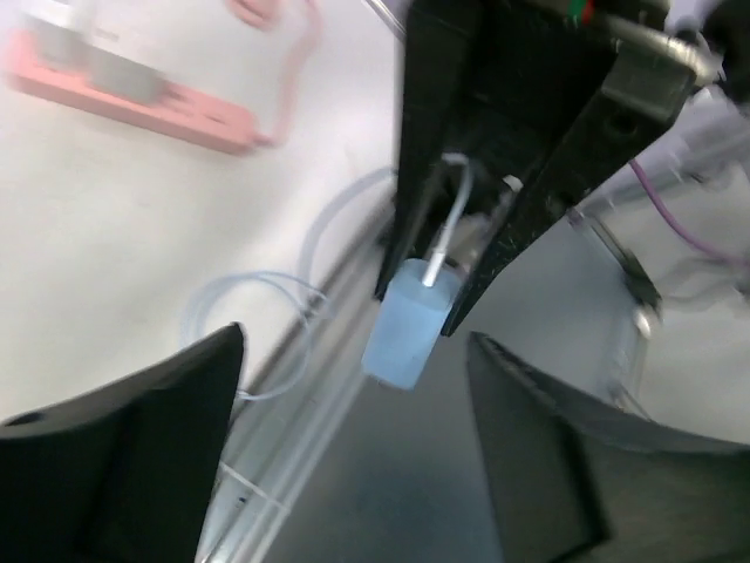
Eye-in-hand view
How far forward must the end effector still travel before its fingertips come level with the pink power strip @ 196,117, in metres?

0.323 metres

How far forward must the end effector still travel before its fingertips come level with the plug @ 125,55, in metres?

0.287 metres

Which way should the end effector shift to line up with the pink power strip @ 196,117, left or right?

Left

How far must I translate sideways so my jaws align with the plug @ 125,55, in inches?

7.7 inches to the left

